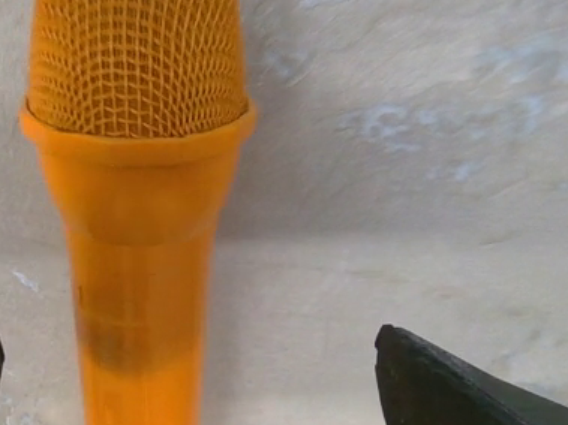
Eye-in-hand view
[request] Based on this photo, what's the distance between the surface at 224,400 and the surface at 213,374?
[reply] 12 millimeters
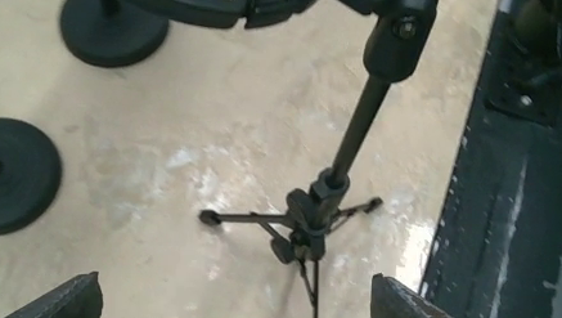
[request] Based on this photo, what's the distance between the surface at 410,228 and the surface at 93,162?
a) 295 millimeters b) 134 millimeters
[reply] a
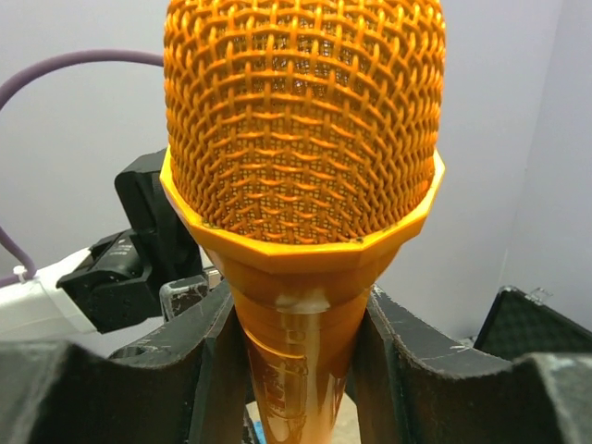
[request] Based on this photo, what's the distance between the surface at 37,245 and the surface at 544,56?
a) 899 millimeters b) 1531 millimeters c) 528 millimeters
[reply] a
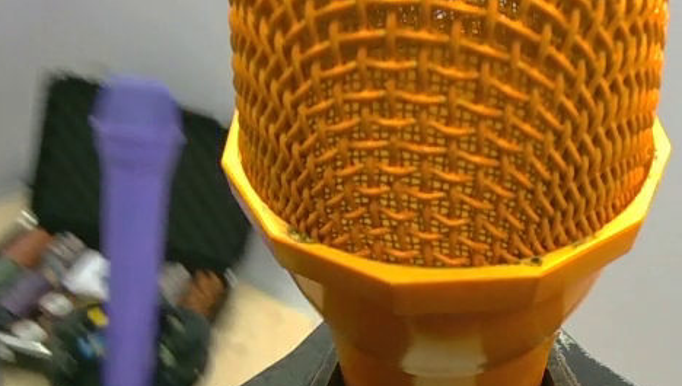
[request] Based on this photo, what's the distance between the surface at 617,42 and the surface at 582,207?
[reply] 17 millimeters
